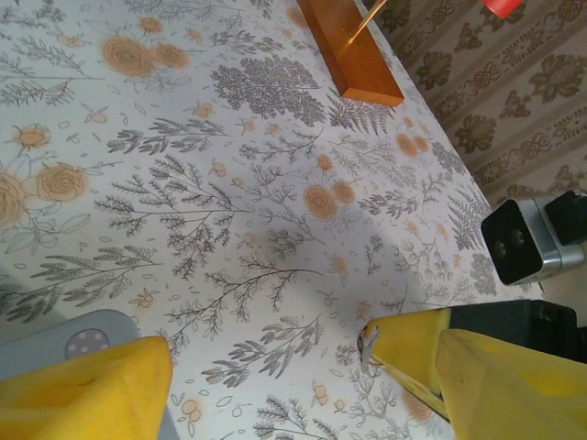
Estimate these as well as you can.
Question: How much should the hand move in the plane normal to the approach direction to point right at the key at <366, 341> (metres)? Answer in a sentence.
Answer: Aligning the claw with the key at <366, 341> in the tool frame takes 0.030 m right and 0.048 m down.

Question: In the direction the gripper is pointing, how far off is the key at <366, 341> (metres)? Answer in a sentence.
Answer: The approach depth from the fingertips to the key at <366, 341> is about 0.053 m.

